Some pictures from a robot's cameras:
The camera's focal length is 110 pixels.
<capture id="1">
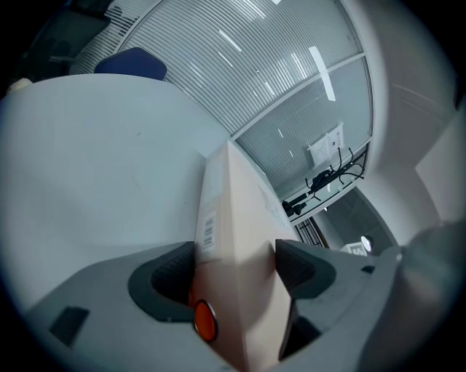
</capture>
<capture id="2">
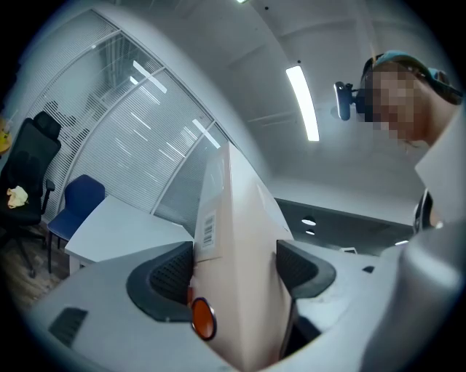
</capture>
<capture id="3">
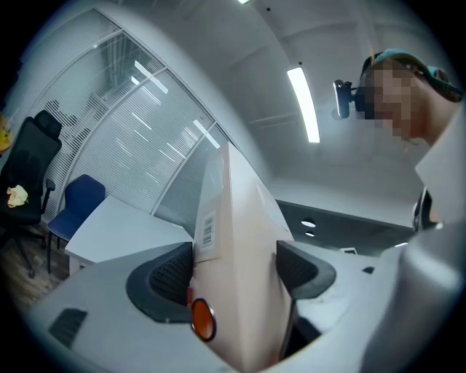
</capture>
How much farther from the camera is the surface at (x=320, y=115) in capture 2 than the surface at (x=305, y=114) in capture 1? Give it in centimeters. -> 87.3 cm
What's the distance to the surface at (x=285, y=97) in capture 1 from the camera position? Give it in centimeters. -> ~58.4 cm
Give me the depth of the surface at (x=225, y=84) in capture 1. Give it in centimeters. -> ~52.4 cm
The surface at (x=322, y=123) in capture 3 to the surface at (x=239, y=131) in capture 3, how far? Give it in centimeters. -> ~165.4 cm
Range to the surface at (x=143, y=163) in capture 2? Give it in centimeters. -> ~100.2 cm
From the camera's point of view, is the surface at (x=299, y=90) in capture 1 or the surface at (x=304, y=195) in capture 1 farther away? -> the surface at (x=304, y=195) in capture 1
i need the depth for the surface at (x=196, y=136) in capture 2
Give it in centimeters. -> ~140.4 cm
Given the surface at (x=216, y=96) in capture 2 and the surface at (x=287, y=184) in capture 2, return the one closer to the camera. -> the surface at (x=216, y=96) in capture 2
